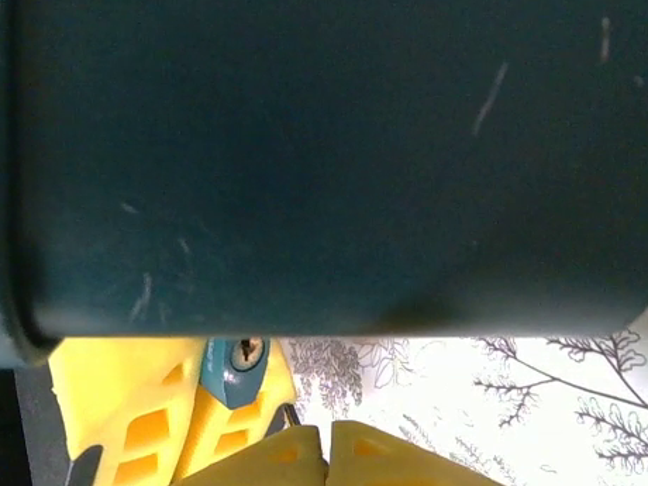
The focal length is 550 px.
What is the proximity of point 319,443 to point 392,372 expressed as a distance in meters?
0.106

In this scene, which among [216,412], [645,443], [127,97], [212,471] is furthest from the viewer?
[216,412]

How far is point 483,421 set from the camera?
14.1 cm

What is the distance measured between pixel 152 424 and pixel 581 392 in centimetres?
9.0

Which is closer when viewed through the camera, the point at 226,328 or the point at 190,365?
the point at 226,328

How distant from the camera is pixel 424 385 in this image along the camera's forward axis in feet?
0.546

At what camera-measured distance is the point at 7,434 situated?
0.148 metres

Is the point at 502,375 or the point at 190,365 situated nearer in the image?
the point at 190,365

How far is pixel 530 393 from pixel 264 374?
60 millimetres

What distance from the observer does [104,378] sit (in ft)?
0.361

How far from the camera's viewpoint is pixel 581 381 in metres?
0.112

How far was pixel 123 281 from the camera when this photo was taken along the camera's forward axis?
0.051 meters

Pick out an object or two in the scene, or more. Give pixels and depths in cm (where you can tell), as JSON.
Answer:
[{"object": "box", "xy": [341, 114]}, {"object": "small teal padlock", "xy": [235, 365], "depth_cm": 11.2}]

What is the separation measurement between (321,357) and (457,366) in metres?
0.100

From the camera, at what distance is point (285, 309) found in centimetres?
5.5

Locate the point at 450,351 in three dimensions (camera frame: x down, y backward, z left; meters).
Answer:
(0.030, -0.153, -0.035)

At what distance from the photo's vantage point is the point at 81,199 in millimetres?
48

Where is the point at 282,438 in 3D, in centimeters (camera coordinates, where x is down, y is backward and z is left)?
(3.0, -8.4, 0.6)
